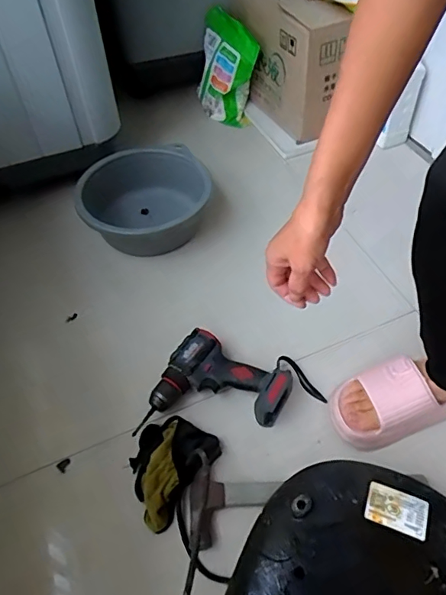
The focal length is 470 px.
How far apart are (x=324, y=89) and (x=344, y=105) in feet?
2.56

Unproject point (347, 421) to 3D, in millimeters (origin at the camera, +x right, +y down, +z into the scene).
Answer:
(188, 187, 710)

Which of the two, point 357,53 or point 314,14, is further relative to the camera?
point 314,14

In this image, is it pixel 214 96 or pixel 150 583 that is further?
pixel 214 96

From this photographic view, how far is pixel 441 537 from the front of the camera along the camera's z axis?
0.51 metres

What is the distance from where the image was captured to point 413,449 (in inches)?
30.15

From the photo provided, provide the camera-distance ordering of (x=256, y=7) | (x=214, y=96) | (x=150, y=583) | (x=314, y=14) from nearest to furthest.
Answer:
(x=150, y=583), (x=314, y=14), (x=256, y=7), (x=214, y=96)

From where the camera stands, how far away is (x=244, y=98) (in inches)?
49.59

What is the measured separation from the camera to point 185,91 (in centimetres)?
136.2

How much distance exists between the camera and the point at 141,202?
1.04 meters

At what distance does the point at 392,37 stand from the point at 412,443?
630mm

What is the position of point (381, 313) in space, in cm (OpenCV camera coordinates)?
(41.3, 4.1, 120.9)

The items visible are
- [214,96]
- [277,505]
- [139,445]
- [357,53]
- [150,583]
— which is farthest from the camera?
[214,96]

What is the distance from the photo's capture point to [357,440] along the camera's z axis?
70.2 cm

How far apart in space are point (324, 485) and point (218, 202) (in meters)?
0.63

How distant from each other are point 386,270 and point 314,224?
831 mm

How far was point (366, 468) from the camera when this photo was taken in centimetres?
57.3

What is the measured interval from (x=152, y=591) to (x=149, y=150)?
2.775ft

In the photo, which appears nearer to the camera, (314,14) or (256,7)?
(314,14)

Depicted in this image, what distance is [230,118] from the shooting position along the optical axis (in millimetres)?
1284

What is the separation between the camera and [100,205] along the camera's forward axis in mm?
976

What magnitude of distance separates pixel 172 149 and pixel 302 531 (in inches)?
33.79

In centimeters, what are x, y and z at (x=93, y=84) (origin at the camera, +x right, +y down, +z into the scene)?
(-29.7, -48.9, 105.8)
